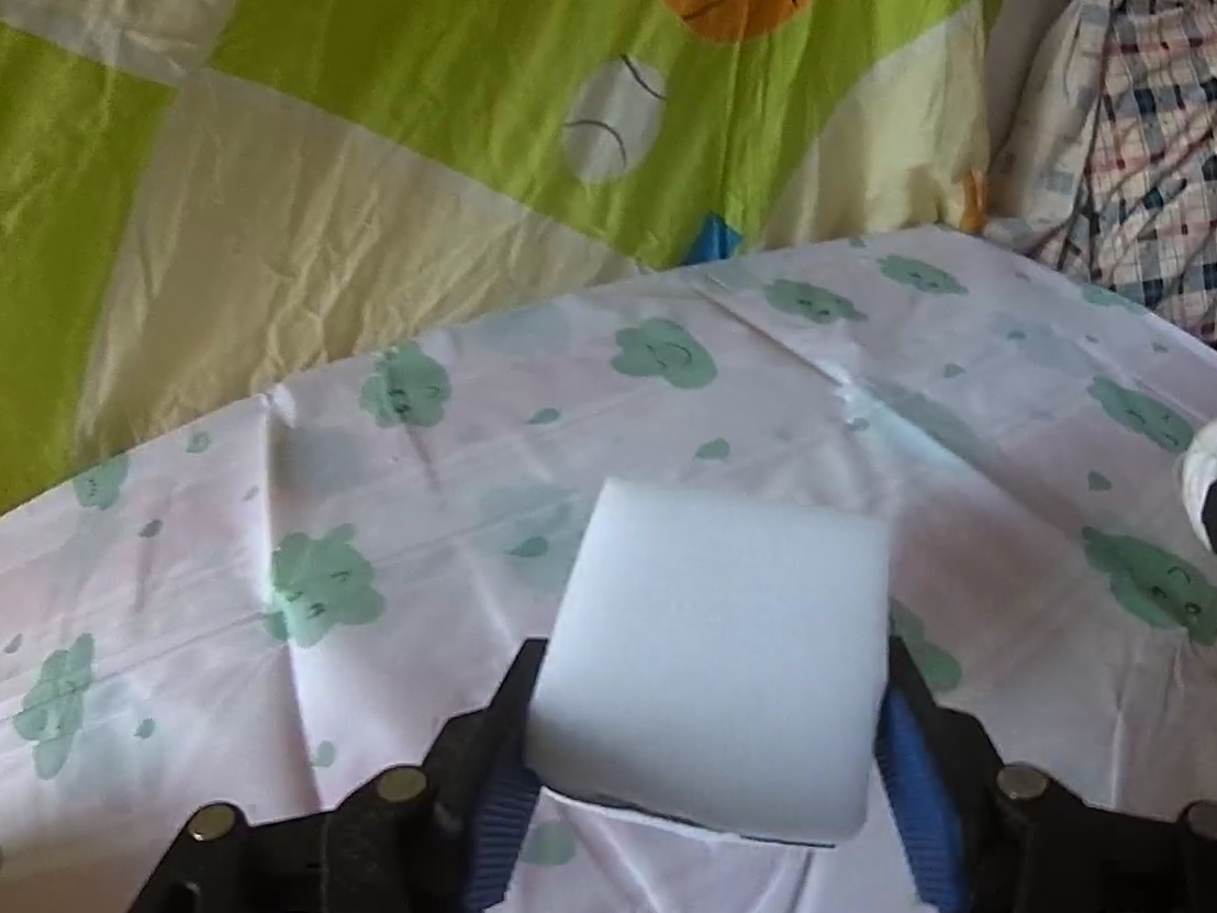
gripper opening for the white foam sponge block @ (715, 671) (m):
0.052
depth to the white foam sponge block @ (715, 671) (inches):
3.9
